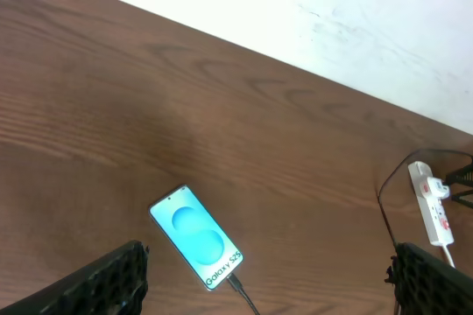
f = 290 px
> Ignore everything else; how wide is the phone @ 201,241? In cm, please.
~6.7 cm
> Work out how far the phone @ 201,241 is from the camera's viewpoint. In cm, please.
~40.8 cm
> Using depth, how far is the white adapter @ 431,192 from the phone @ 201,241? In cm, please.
~52.9 cm
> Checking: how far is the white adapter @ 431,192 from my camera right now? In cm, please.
~65.0 cm
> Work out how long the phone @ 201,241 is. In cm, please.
~14.4 cm
